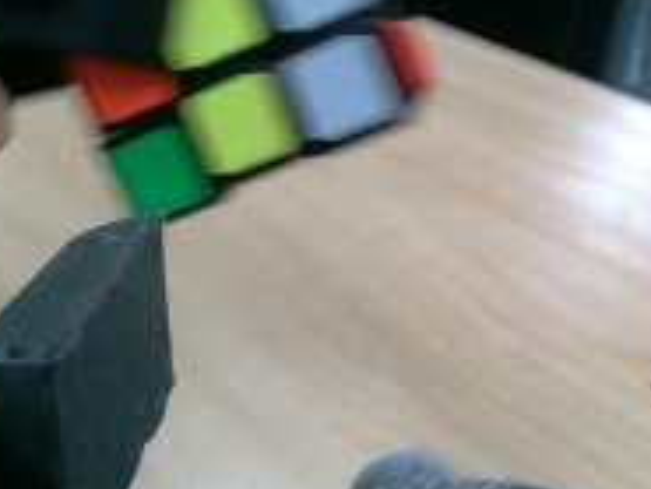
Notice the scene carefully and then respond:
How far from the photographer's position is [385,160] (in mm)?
438

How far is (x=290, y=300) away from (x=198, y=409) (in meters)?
0.069

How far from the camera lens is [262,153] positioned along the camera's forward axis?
132 millimetres

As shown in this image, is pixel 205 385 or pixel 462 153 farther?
pixel 462 153

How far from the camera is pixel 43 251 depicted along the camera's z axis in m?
0.349

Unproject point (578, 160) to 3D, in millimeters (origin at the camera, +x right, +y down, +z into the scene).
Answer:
(151, -51, 450)

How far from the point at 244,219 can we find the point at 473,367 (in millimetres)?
141

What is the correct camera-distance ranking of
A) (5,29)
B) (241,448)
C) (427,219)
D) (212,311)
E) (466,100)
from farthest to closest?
1. (466,100)
2. (427,219)
3. (212,311)
4. (241,448)
5. (5,29)

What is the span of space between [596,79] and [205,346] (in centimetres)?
135.6

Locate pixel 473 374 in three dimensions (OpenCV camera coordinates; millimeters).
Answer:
(57, 50, 294)

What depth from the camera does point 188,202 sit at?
13.7 centimetres

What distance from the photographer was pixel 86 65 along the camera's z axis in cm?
12.6

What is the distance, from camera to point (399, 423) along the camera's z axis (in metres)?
0.272

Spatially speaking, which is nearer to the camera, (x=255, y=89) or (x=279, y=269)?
(x=255, y=89)

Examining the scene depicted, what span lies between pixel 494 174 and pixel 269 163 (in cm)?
31.7

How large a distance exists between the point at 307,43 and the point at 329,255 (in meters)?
0.231

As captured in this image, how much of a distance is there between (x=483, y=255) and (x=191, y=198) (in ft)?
0.806

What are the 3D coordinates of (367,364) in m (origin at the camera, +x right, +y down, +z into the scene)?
(0.017, 0.046, 0.297)

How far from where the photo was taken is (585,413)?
0.279 metres

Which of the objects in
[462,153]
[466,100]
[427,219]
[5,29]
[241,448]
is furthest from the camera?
[466,100]

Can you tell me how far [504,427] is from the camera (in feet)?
0.894

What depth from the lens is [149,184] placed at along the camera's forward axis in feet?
0.444

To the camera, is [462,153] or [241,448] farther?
[462,153]
